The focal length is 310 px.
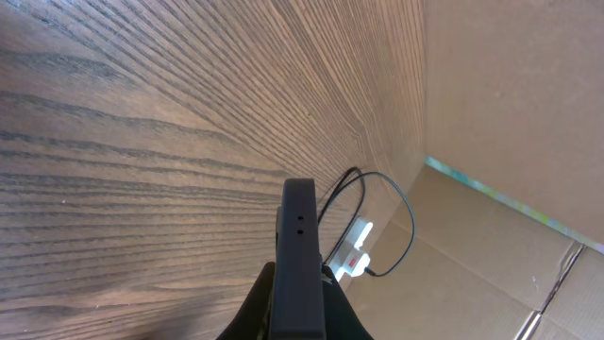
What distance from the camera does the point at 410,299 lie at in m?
0.887

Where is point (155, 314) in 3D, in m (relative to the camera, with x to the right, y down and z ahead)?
(-0.115, 0.113, 0.237)

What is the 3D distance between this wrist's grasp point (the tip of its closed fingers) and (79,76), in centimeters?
11.6

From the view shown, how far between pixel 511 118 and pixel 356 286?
66.7 centimetres

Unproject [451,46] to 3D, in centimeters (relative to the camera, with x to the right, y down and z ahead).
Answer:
(19.9, -16.6, 40.7)

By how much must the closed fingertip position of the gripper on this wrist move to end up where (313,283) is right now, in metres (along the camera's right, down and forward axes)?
(0.004, -0.006, -0.019)

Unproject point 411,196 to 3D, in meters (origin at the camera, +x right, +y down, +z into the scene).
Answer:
(0.343, 0.083, 0.963)

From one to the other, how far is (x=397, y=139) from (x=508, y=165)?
0.280 meters

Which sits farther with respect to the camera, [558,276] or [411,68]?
[558,276]

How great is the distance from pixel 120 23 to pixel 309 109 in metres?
0.166

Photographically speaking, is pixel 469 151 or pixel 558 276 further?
pixel 558 276

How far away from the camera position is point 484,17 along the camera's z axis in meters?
0.331

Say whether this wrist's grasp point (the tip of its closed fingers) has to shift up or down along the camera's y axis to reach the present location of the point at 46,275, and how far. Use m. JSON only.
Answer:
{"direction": "down", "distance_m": 0.018}

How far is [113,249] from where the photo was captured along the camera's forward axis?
0.175m

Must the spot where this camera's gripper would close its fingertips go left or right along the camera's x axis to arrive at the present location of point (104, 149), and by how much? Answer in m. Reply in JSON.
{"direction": "left", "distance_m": 0.093}

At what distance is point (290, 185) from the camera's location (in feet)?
0.365

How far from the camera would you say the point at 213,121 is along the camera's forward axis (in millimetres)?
189

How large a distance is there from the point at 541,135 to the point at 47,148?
598 millimetres

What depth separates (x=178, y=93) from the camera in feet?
0.525

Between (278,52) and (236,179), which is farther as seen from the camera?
(236,179)

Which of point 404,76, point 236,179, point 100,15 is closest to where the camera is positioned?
point 100,15

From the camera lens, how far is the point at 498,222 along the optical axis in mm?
856

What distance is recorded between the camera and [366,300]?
0.930 meters

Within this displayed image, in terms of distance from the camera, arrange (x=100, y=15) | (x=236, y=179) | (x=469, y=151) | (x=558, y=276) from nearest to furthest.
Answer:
(x=100, y=15)
(x=236, y=179)
(x=469, y=151)
(x=558, y=276)

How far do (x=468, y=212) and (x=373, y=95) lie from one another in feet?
2.267

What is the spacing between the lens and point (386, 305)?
0.907 m

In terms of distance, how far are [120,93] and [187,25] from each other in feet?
0.147
